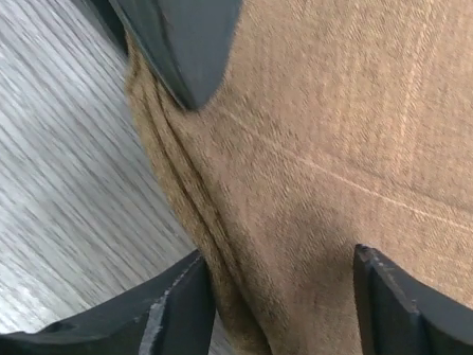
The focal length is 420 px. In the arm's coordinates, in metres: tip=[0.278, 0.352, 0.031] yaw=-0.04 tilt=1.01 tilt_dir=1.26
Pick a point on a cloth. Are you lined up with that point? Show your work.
Cloth: pixel (425, 109)
Spot straight below the gripper: (282, 258)
Offset right in the image ≈ 0.074 m
Offset up in the image ≈ 0.068 m
Image right, in the arm's axes = (cos(yaw), sin(yaw)) = (cos(-0.04), sin(-0.04)) = (0.999, -0.040)
Image up, in the arm's axes = (-sin(yaw), cos(yaw)) = (0.040, 0.999)
Move = offset right · image right + offset up · image up = 0.074 · (0.999, -0.040) + 0.068 · (0.040, 0.999) = (0.077, 0.065) m
Goal = tip + move = (0.278, 0.352) + (0.077, 0.065) = (0.355, 0.417) m
Distance to move = √(0.077² + 0.065²) = 0.101 m
Lined up (within 0.02 m)? 0.101 ≥ 0.02, so no
